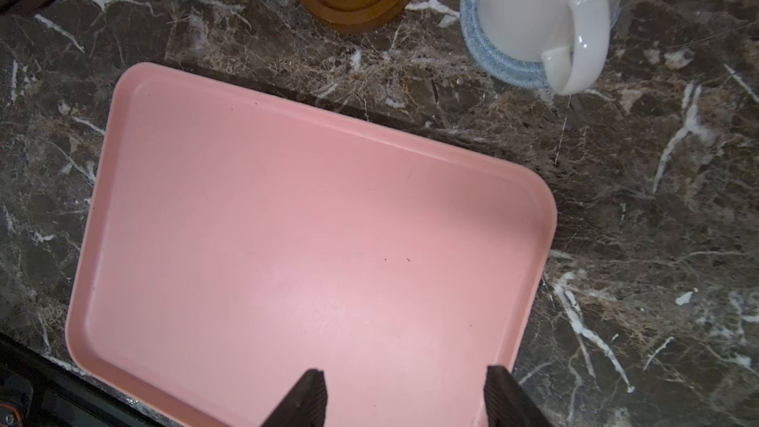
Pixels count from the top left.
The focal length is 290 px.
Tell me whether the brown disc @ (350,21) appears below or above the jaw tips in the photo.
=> above
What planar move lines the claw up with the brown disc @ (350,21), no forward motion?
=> left 4.0 cm, up 11.4 cm
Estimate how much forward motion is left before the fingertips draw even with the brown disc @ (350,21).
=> 20.0 cm
